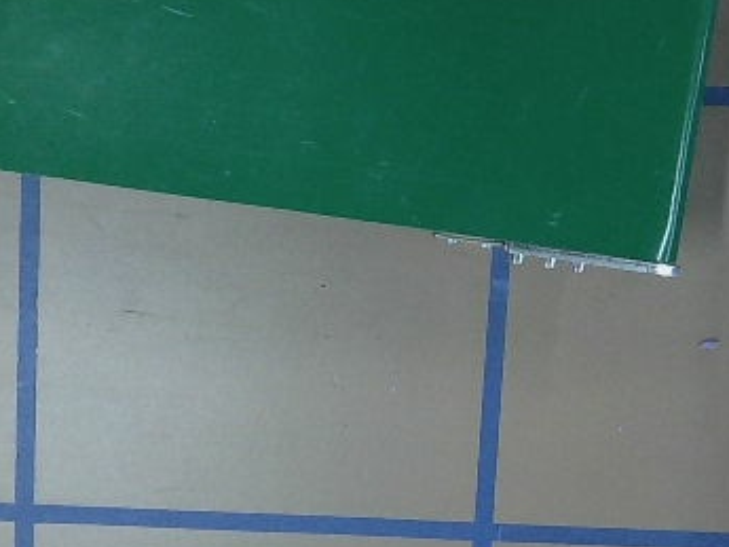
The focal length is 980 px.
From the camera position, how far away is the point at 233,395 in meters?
0.531

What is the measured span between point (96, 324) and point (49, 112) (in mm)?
128

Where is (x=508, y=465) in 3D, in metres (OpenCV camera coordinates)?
(0.077, 0.104, 0.523)

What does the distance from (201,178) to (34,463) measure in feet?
0.662

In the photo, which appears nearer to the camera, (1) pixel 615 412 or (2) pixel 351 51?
(2) pixel 351 51

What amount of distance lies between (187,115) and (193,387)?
15.8 cm

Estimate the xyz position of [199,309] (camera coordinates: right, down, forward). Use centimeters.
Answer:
(-8.5, 1.9, 52.7)

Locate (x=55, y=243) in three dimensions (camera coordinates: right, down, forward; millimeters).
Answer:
(-158, -16, 528)

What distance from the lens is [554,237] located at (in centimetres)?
43.3

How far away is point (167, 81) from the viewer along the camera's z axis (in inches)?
17.47

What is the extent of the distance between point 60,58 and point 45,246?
0.119 metres

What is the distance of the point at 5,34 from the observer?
448 mm

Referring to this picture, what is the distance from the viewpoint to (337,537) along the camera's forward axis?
1.759 ft

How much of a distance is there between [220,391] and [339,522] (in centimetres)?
9.5

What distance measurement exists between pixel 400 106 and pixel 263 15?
0.072 metres

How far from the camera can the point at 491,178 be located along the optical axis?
0.434 metres

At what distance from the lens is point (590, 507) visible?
522mm

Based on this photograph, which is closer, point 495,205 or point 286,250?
point 495,205

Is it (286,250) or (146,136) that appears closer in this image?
(146,136)

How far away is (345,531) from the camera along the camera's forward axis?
1.757ft

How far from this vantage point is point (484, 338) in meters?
0.515
